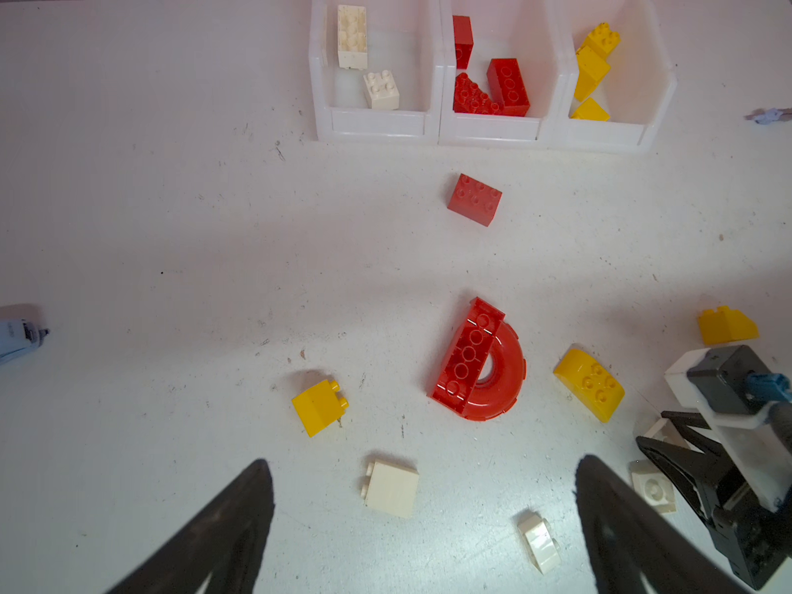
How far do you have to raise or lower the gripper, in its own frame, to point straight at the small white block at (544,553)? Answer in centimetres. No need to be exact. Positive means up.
-21

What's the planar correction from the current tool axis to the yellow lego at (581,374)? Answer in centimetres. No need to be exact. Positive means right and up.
[15, -12]

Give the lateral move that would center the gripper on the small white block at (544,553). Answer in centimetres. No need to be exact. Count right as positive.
10

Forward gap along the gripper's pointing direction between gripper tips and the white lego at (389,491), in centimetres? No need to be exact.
11

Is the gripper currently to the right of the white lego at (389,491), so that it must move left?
yes

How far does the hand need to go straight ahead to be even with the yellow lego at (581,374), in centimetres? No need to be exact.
18

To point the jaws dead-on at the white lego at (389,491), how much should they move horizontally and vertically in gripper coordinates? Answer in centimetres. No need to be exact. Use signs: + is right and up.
[-2, -17]

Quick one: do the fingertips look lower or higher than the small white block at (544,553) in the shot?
higher

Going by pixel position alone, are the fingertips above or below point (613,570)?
above

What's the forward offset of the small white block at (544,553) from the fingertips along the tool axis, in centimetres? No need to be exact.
9

